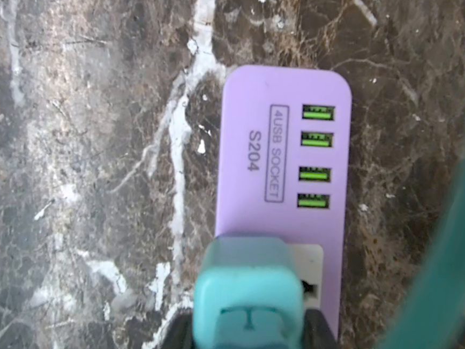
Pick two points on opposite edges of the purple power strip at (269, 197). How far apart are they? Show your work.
Actual span: about 4.6 cm
Edge pixels: (217, 194), (345, 202)
Span in pixels = sqrt((345 - 217)^2 + (202 - 194)^2) = 128 px
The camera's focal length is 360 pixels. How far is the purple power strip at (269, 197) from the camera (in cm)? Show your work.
Depth = focal length * actual span / span in pixels = 360 * 4.6 / 128 = 12.9 cm
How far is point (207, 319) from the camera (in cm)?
7.7
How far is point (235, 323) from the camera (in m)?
0.078
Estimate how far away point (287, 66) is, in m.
0.163
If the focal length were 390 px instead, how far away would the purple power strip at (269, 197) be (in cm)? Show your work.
Depth = focal length * actual span / span in pixels = 390 * 4.6 / 128 = 14.0 cm
